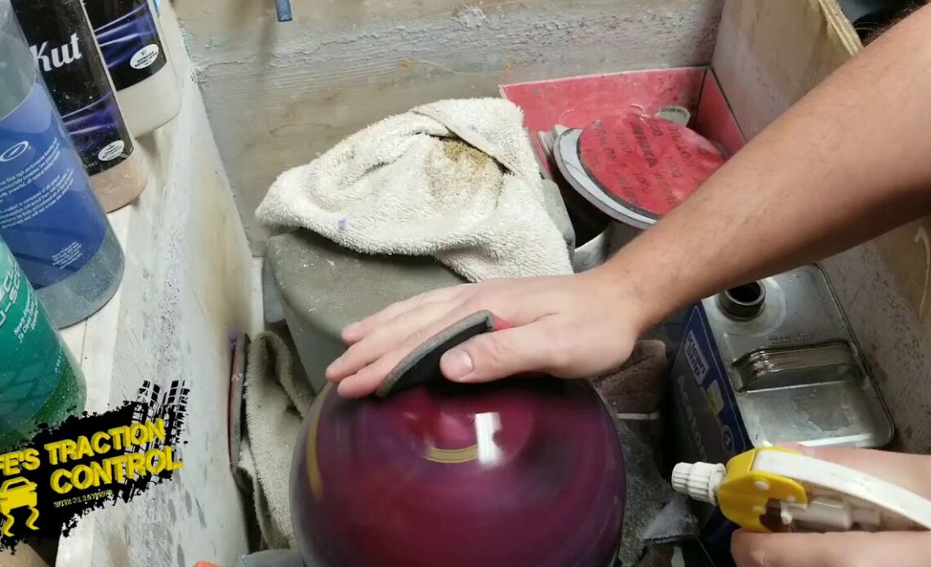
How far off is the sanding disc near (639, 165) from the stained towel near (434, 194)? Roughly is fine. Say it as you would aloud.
Nine inches
